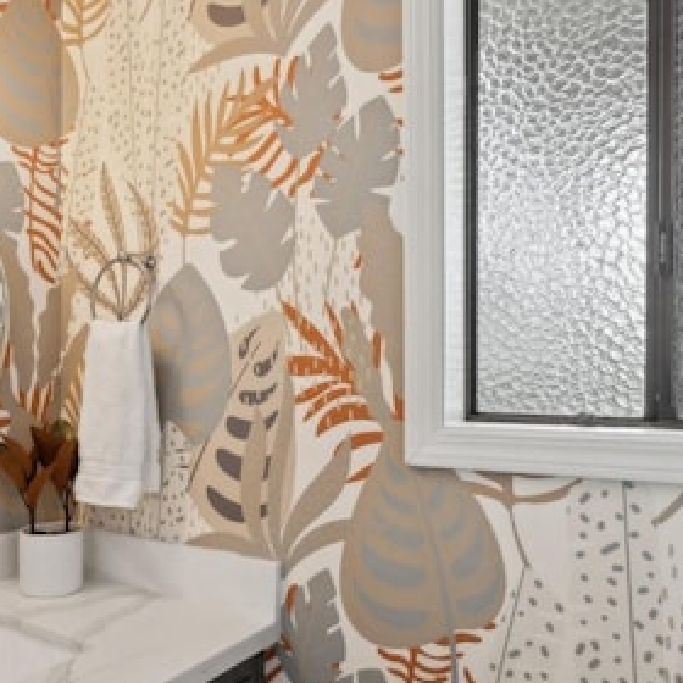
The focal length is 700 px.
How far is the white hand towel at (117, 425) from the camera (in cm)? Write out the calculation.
Opposite edges: (118, 320), (117, 509)
Real size: about 38.6 cm
Size in pixels = sqrt((118 - 117)^2 + (509 - 320)^2) = 189 px
Distance from the camera = focal length * real size / size in pixels = 700 * 38.6 / 189 = 143.0 cm
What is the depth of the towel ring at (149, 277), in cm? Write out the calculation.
Opposite edges: (141, 254), (141, 321)
Real size: about 14.9 cm
Size in pixels = 321 - 254 = 67 px
Distance from the camera = focal length * real size / size in pixels = 700 * 14.9 / 67 = 155.7 cm
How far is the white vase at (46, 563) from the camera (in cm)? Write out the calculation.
Opposite edges: (50, 529), (50, 597)
Real size: about 14.0 cm
Size in pixels = 597 - 529 = 68 px
Distance from the camera = focal length * real size / size in pixels = 700 * 14.0 / 68 = 144.1 cm
